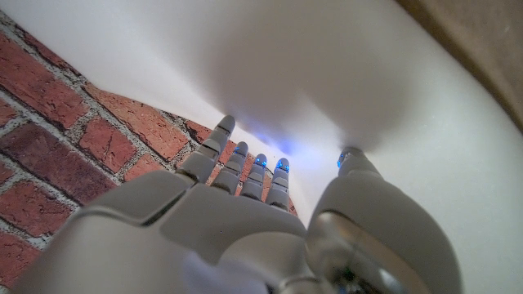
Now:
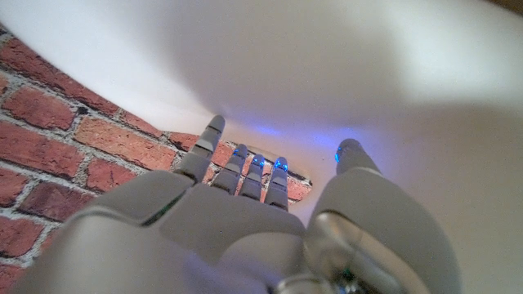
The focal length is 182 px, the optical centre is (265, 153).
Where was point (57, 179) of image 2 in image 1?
[49, 125]
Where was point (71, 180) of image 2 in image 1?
[63, 132]
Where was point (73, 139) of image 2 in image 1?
[82, 87]
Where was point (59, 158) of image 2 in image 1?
[59, 103]
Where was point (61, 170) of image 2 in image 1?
[57, 117]
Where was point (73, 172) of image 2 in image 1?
[69, 124]
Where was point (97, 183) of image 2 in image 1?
[91, 145]
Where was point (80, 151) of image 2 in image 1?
[85, 103]
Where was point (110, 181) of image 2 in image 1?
[106, 148]
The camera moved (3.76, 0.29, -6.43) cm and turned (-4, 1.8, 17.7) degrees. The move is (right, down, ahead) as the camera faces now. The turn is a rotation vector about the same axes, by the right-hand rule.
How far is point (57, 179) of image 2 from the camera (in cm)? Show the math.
In image 1: (49, 125)
Lens distortion: small
Without the rotation = (49, 125) rotated by (4, -1.8, -17.7) degrees = (34, 182)
Disparity in x = 34 - 57 = -23 px
Pixels from centre = 34 - 265 = -231 px
Depth = (focal length * move right - pixels from centre * move ahead) / disparity = (182 * 3.76 - (-231) * (-6.43)) / (-23) = (684.32 - 1485.33) / (-23) = -801.01 / (-23) = 34.8 cm
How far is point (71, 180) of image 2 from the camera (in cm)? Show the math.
In image 1: (63, 132)
Lens distortion: small
Without the rotation = (63, 132) rotated by (4, -1.8, -17.7) degrees = (52, 184)
Disparity in x = 52 - 71 = -19 px
Pixels from centre = 52 - 265 = -213 px
Depth = (focal length * move right - pixels from centre * move ahead) / disparity = (182 * 3.76 - (-213) * (-6.43)) / (-19) = (684.32 - 1369.59) / (-19) = -685.27 / (-19) = 36.1 cm
